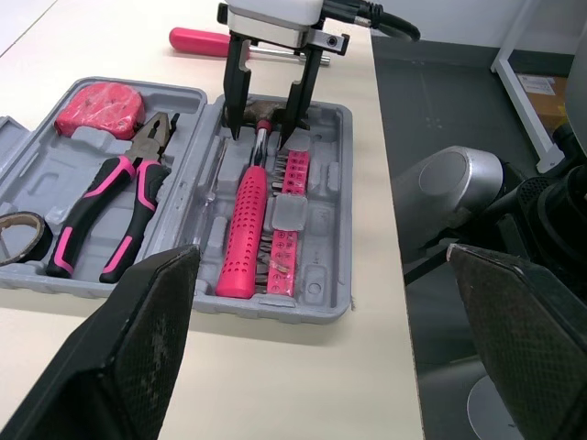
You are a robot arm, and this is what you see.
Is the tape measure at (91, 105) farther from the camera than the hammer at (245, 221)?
Yep

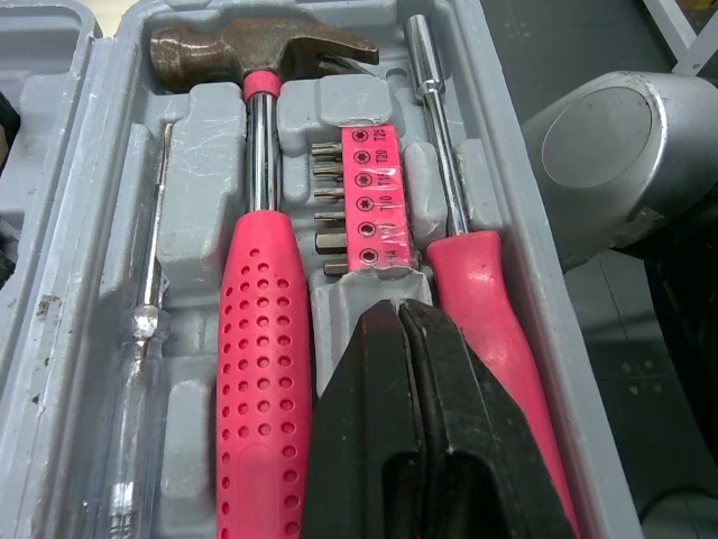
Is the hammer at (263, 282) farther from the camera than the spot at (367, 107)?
Nope

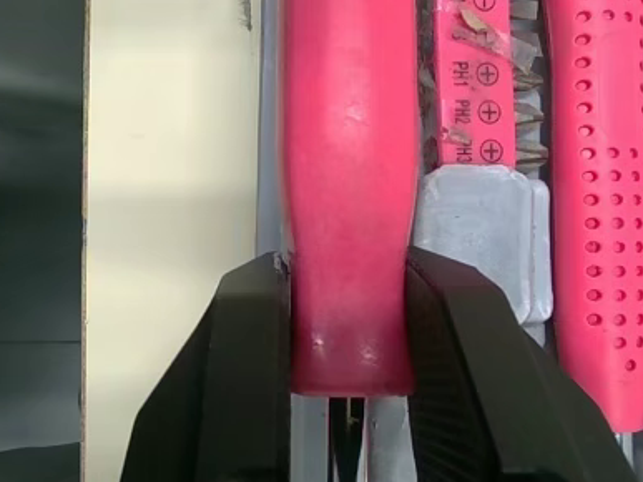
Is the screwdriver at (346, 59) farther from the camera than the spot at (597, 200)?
Nope

